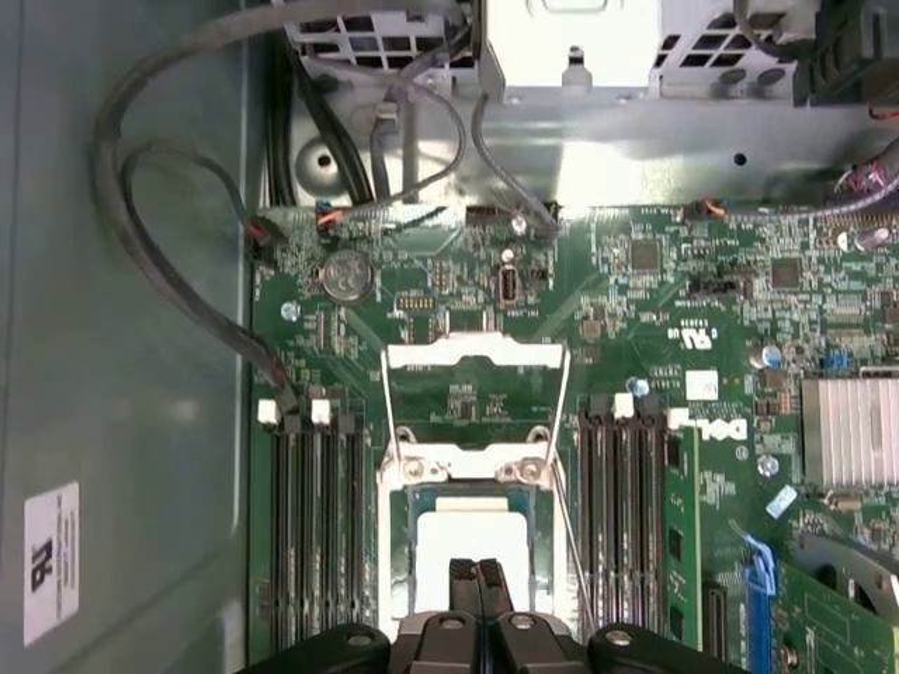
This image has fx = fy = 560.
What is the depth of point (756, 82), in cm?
24.6
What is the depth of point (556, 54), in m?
0.149
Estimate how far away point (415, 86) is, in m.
0.240
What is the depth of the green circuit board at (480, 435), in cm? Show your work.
Real size ≈ 22.4 cm
Edge pixels: (252, 433), (801, 439)
Size in the image = √((801 − 252)² + (439 − 433)²) = 549 px
Depth = focal length × real size ÷ size in the image = 560 × 22.4 ÷ 549 = 22.8 cm
